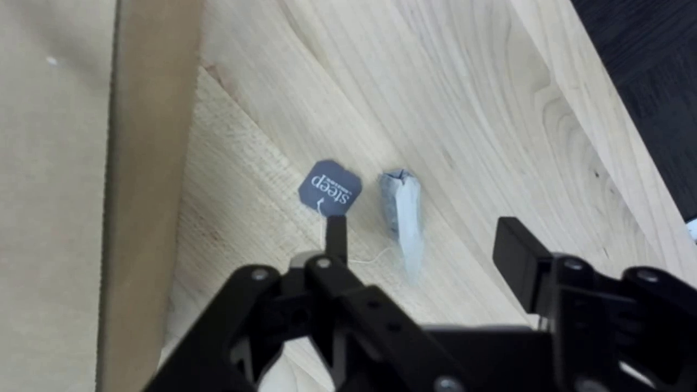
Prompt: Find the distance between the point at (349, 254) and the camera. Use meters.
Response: About 0.224 meters.

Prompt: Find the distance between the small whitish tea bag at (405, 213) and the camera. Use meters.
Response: About 0.211 meters.

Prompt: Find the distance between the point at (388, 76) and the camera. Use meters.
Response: About 0.192 meters.

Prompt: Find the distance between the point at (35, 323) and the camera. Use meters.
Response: About 0.128 meters.

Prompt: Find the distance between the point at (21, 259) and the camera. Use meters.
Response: About 0.120 meters.

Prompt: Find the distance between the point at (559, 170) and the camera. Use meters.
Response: About 0.216 meters.

